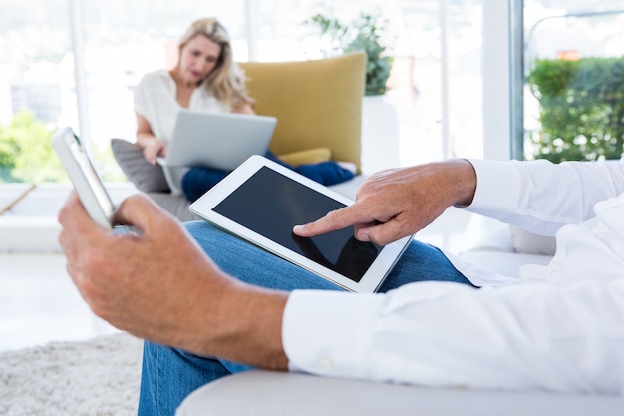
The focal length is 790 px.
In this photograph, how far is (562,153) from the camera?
3.67 m

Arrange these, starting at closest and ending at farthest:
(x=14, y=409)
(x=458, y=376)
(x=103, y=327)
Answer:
1. (x=458, y=376)
2. (x=14, y=409)
3. (x=103, y=327)

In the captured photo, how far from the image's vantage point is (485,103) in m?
3.87

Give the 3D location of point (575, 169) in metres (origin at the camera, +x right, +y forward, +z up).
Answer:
(0.38, 1.15, 0.06)

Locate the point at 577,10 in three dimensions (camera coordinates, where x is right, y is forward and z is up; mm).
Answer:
(1215, 3609, 903)

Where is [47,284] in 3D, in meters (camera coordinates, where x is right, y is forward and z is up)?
(-1.04, 3.11, -0.30)

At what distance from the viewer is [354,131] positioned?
3291 mm

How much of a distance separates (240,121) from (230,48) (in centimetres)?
78

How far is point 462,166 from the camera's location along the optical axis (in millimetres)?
1084

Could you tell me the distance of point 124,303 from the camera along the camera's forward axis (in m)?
0.60

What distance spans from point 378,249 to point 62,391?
1168 millimetres

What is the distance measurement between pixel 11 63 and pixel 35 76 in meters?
0.19

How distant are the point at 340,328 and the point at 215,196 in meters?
0.41

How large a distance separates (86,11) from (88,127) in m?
0.75

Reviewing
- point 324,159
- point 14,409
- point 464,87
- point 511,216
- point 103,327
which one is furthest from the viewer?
point 464,87

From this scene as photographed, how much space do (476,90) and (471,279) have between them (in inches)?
155

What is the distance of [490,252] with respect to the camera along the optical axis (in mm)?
1717

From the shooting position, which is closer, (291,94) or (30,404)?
(30,404)

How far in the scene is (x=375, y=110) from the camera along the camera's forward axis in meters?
4.56

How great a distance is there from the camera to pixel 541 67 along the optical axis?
12.1ft

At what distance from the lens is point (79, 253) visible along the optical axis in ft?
2.02

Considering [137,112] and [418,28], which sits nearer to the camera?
[137,112]

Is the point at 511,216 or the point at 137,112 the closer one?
the point at 511,216
